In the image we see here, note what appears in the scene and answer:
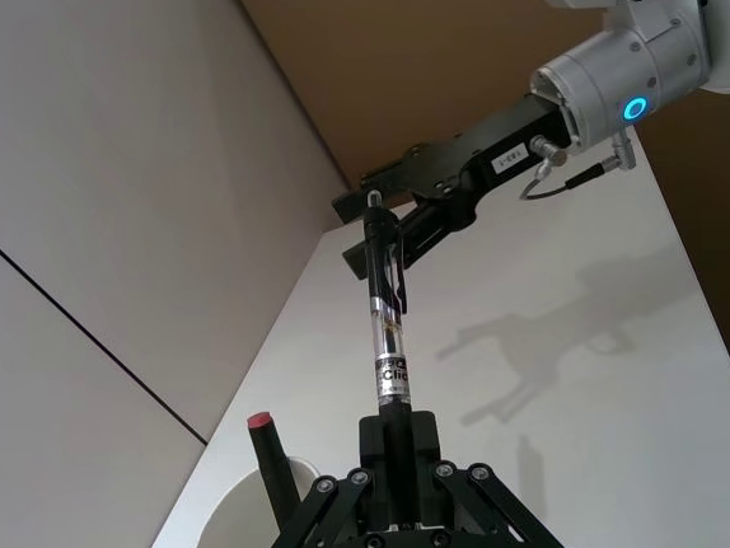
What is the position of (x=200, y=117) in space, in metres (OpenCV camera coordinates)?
(-0.214, -0.203, 0.647)

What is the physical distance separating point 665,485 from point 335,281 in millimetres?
484

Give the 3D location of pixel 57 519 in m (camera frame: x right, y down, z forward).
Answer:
(-0.254, 0.203, 0.420)

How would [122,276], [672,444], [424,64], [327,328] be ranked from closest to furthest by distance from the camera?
[672,444], [122,276], [327,328], [424,64]

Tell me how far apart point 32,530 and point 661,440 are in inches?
18.91

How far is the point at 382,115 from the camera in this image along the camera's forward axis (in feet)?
2.533

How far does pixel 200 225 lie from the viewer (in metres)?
0.617

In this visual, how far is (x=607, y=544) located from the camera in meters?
0.302

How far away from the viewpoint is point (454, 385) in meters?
0.462

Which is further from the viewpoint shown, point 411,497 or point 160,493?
point 160,493

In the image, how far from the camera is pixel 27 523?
40.1cm

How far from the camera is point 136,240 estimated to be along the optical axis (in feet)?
1.765

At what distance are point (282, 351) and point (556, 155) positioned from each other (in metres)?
0.438

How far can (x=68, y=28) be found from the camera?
1.677ft

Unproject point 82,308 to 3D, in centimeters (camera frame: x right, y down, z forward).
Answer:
(-26.7, 3.2, 47.5)

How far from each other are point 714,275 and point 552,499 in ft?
2.191

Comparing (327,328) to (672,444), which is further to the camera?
(327,328)

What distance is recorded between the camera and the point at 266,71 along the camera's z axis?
784 mm

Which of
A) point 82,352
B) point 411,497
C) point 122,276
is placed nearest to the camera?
point 411,497

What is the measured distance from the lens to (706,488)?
0.306 metres

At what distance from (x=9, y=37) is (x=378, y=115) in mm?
470

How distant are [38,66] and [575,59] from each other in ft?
1.596

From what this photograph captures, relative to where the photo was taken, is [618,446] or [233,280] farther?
[233,280]
